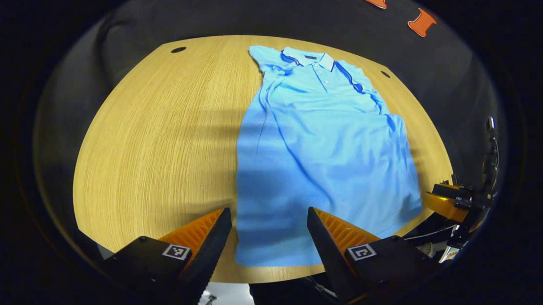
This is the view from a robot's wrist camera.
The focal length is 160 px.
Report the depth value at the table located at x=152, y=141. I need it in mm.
215 millimetres
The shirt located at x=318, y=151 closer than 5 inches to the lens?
no
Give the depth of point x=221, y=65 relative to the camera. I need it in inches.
12.8 inches
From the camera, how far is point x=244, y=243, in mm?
169 millimetres
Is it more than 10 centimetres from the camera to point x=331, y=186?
yes
